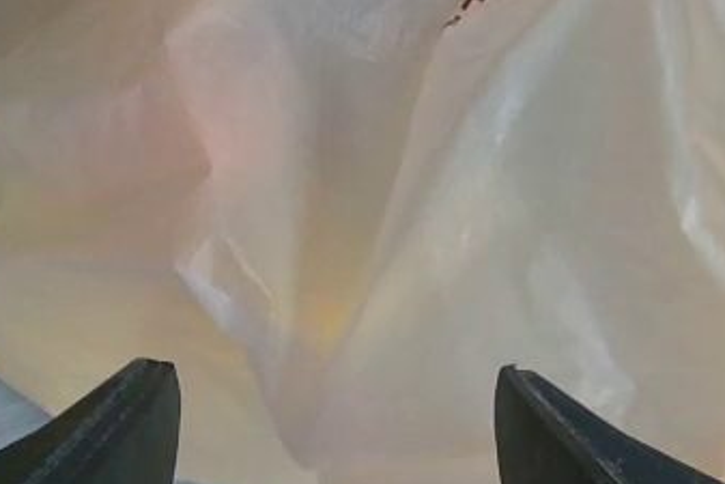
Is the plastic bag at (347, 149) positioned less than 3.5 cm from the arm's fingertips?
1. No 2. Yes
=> 1
